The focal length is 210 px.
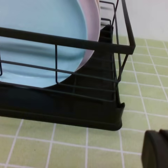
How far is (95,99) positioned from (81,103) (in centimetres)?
2.8

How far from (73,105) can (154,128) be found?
5.95 inches

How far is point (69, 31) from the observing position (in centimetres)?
37.0

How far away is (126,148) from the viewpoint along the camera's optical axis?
0.343 metres

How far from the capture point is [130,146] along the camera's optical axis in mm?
348

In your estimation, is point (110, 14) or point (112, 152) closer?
point (112, 152)

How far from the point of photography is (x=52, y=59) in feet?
1.271

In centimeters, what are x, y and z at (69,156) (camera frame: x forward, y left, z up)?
(31.4, 2.2, -10.7)

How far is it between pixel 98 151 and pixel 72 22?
0.215 metres

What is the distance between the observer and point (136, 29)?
644mm

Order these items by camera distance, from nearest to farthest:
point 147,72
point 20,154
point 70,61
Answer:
point 20,154
point 70,61
point 147,72

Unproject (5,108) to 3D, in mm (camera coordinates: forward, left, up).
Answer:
(345, 130, -40)

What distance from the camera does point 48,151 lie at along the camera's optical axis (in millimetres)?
312

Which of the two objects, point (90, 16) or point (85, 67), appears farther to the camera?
point (85, 67)

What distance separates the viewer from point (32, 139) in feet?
1.059

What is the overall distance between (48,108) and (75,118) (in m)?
0.049

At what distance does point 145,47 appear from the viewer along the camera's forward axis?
616mm

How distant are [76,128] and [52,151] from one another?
6.0 cm

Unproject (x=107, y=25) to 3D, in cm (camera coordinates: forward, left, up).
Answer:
(61.2, -6.5, 16.4)

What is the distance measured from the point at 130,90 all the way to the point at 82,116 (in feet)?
0.476

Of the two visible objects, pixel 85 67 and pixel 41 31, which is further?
pixel 85 67

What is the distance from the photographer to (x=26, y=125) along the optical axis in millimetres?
341

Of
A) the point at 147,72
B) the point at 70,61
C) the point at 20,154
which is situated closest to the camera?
the point at 20,154
